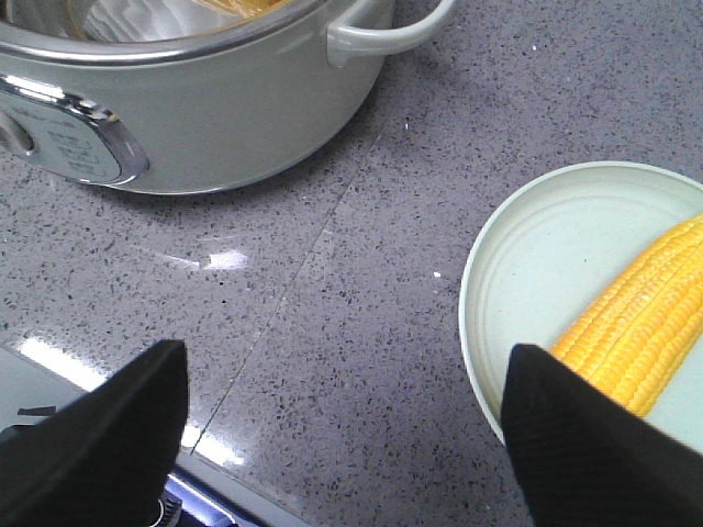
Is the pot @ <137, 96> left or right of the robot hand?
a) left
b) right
a)
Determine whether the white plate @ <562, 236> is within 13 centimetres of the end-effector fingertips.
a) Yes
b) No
b)
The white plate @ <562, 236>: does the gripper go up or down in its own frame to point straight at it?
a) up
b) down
b)
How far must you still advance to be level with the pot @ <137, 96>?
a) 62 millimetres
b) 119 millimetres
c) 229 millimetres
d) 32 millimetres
b)
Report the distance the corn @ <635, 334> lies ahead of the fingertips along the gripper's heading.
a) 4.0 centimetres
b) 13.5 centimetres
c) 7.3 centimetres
b)
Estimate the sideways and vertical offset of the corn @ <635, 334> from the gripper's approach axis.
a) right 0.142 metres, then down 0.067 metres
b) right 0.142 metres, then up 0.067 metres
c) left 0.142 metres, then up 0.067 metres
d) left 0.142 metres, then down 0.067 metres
a)
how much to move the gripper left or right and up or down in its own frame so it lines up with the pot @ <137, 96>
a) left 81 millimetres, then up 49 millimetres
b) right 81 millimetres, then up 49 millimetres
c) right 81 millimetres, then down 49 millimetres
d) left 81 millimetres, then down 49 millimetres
a)
